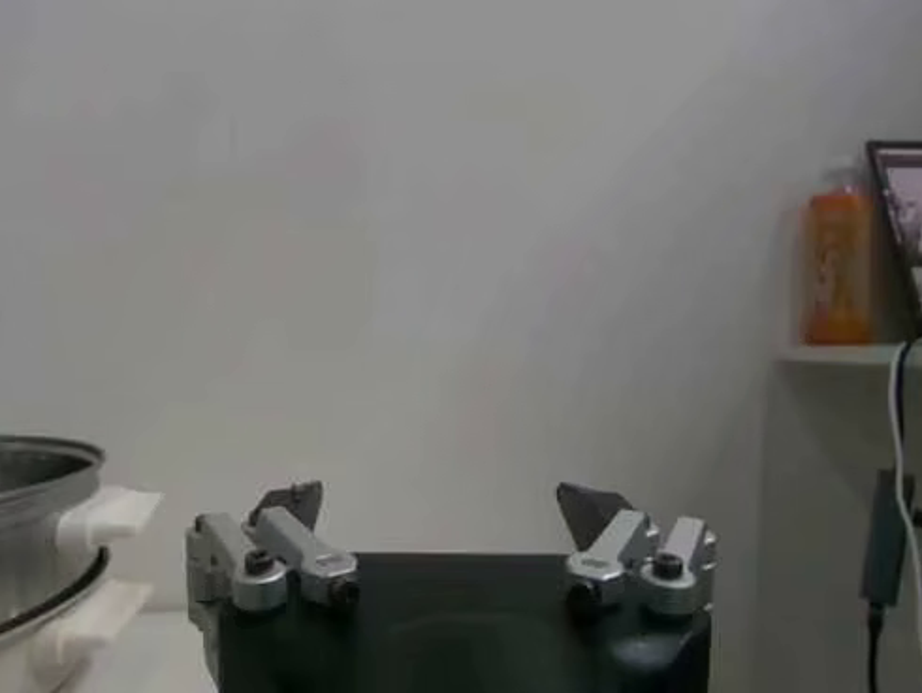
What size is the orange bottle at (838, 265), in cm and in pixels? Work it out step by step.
Real size ≈ 23.3 cm
Endpoints: (838, 166), (838, 343)
Size in the image = 343 − 166 = 177 px
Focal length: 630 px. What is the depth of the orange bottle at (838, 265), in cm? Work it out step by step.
Depth = focal length × real size ÷ size in the image = 630 × 23.3 ÷ 177 = 82.9 cm
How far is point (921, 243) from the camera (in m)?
0.763
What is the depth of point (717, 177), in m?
0.770
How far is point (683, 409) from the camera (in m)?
0.758
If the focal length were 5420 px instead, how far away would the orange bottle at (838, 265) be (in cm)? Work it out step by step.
Depth = focal length × real size ÷ size in the image = 5420 × 23.3 ÷ 177 = 713.5 cm
